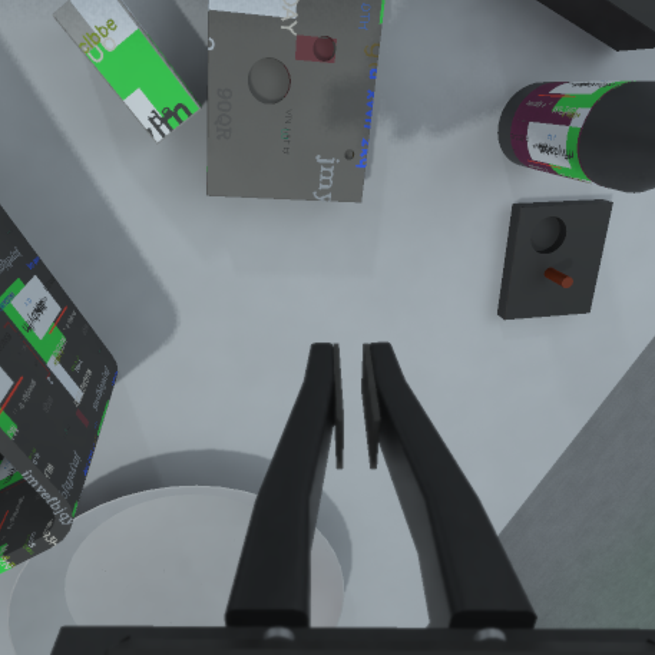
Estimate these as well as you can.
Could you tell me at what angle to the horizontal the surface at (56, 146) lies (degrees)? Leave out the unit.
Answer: 0
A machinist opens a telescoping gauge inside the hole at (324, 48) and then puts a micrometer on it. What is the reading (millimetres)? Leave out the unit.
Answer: 11
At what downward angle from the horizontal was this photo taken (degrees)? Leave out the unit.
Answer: 63
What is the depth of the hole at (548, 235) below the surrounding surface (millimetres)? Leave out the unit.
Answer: 7
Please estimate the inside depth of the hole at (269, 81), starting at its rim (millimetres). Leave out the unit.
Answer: 5
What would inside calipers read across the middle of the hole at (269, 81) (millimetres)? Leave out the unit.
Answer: 21
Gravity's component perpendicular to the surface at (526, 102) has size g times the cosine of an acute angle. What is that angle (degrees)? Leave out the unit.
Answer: 90
